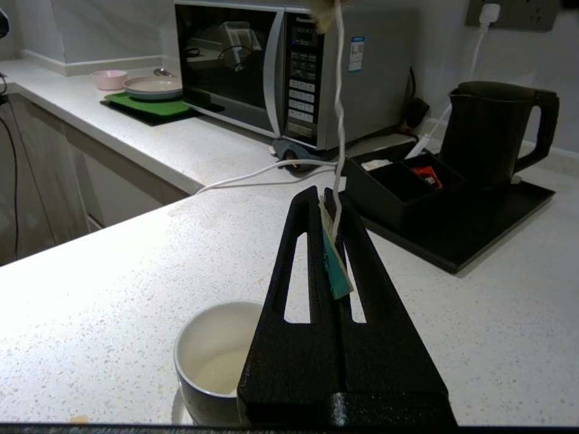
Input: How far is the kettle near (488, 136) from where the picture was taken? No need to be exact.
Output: 62 cm.
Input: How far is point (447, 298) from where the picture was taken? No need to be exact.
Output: 48 cm.
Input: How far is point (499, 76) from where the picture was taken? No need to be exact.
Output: 82 cm.
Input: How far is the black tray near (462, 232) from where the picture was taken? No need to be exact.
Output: 58 cm.
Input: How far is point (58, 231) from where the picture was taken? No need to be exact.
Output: 150 cm.
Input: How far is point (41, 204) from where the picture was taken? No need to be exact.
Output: 144 cm.
